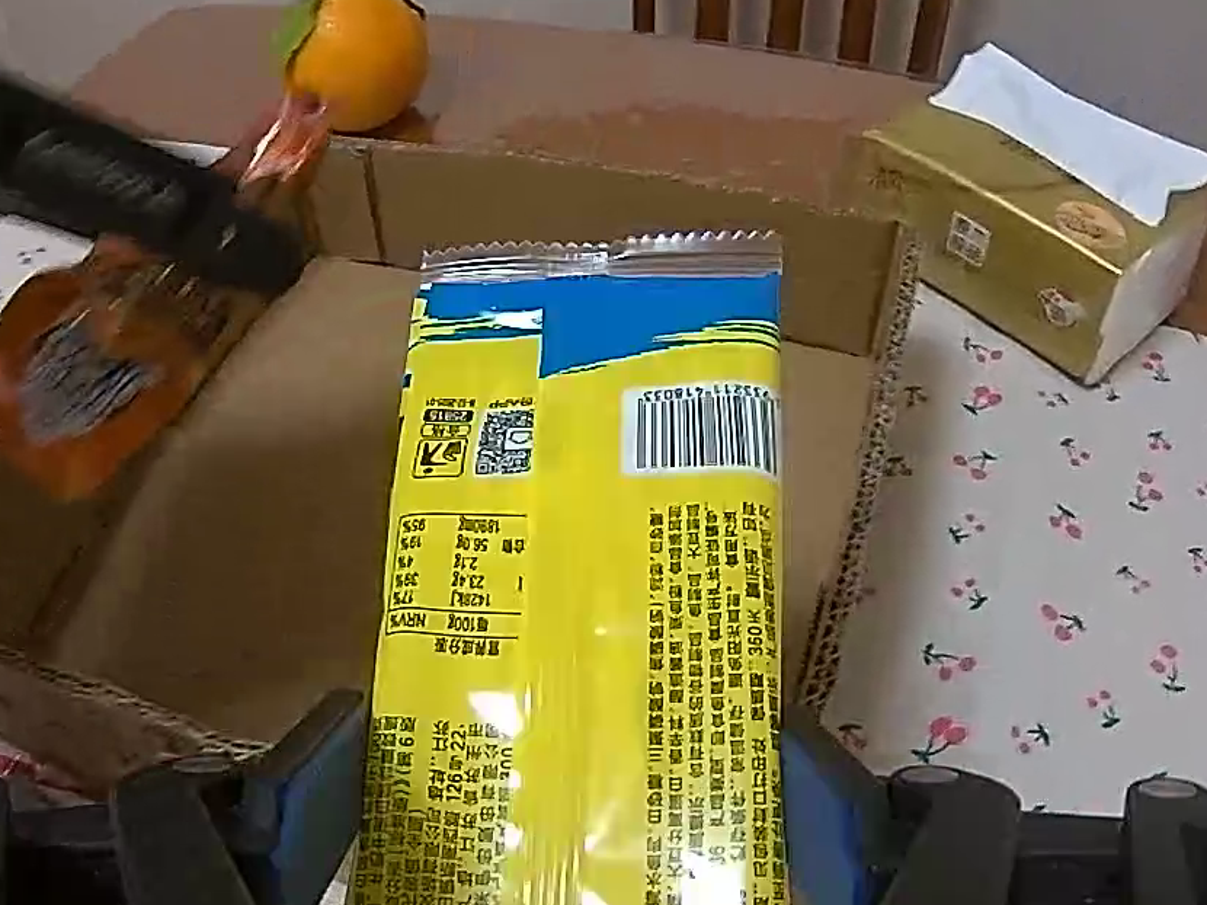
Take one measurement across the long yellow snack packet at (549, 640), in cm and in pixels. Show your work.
Real size ≈ 5.4 cm
Opposite edges: (377, 643), (781, 636)
Size in pixels = √((781 - 377)² + (643 - 636)²) = 404 px
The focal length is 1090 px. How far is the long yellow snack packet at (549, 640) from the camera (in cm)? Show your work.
Distance from the camera = focal length · real size / size in pixels = 1090 · 5.4 / 404 = 14.6 cm
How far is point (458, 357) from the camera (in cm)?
16.9
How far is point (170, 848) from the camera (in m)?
0.079
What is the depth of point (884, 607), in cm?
33.9
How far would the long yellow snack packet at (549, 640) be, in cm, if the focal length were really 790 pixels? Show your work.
Distance from the camera = focal length · real size / size in pixels = 790 · 5.4 / 404 = 10.6 cm
